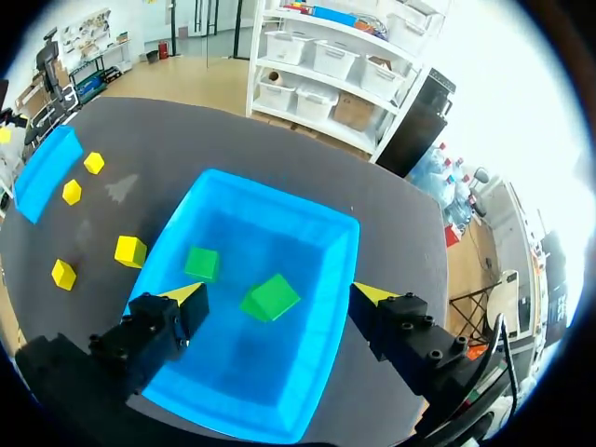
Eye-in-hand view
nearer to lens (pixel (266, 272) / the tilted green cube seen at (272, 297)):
tilted green cube seen at (272, 297)
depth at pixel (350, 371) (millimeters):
172
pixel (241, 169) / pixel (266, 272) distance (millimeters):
159
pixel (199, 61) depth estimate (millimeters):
2151
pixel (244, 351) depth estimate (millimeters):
167
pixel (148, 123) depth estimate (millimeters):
321
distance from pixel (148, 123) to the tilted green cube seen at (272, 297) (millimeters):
439
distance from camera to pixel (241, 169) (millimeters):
288
